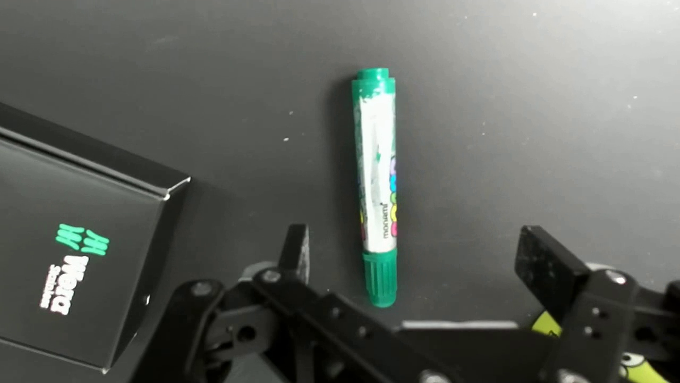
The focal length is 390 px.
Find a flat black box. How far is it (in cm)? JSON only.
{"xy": [79, 297], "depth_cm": 17.2}
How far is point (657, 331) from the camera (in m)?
0.112
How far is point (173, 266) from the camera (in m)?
0.206
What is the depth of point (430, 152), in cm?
19.8
